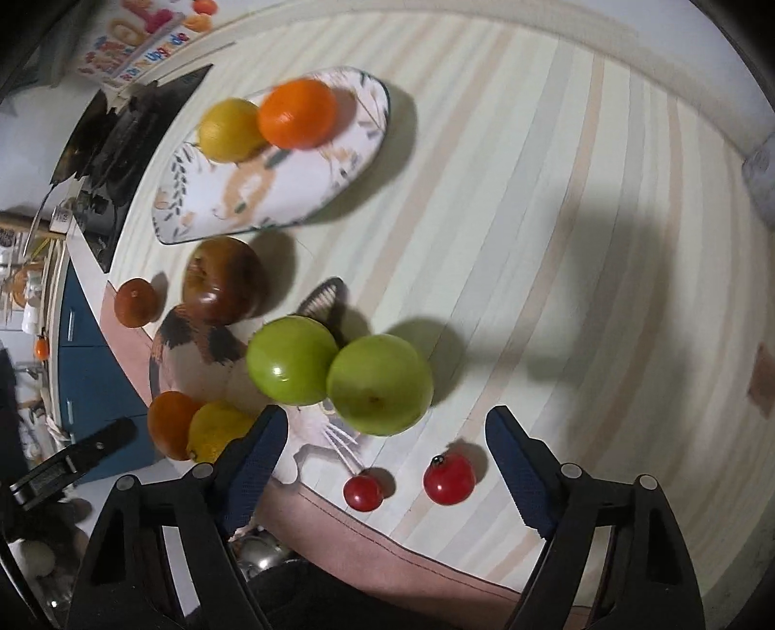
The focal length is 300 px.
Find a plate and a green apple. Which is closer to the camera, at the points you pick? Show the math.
Plate: at (203, 197), depth: about 24.2 cm
Green apple: at (380, 381), depth: about 13.1 cm
Compare the depths: 13.1 < 24.2
Closer: green apple
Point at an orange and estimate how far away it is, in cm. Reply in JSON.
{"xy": [297, 117], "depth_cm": 16.3}
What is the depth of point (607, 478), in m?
0.141
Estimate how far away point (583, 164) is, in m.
0.152
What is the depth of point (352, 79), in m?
0.178
